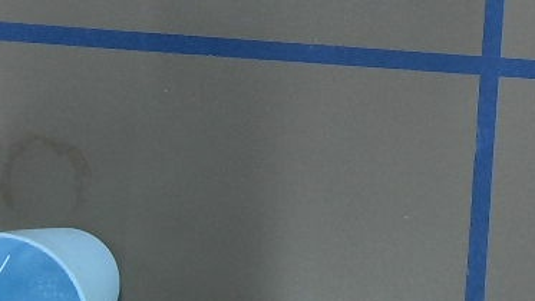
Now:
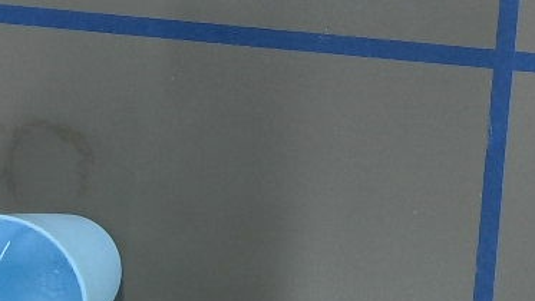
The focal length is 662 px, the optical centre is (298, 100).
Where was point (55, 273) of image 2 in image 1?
[54, 285]
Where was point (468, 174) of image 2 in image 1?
[457, 178]
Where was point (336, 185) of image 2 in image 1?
[329, 192]
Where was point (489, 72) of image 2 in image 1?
[476, 78]
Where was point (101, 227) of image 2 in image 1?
[98, 239]
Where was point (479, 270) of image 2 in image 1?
[470, 272]
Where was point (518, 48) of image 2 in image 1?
[504, 54]
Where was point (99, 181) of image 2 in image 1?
[96, 194]
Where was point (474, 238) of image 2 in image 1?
[464, 241]
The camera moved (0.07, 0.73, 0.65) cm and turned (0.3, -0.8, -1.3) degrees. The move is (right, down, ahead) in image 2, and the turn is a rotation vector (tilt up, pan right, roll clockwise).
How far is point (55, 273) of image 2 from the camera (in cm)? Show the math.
Match in image 1: (54, 285)
Lens distortion: small
Corrected for the turn = (54, 285) rotated by (-0.3, 0.8, 1.3) degrees = (60, 282)
Shift in y = 282 - 273 = 9 px, too small to triangulate
Estimated depth ≈ 33.7 cm
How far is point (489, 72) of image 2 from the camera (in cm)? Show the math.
Match in image 1: (476, 78)
Lens distortion: small
Corrected for the turn = (476, 78) rotated by (-0.3, 0.8, 1.3) degrees = (486, 86)
Shift in y = 86 - 72 = 14 px
Pixels from centre = 86 - 100 = -14 px
Depth = (focal length * move down - pixels from centre * move ahead) / shift = (662 * 0.73 - (-14) * 0.65) / 14 = (483.26 - (-9.1)) / 14 = 492.36 / 14 = 35.2 cm
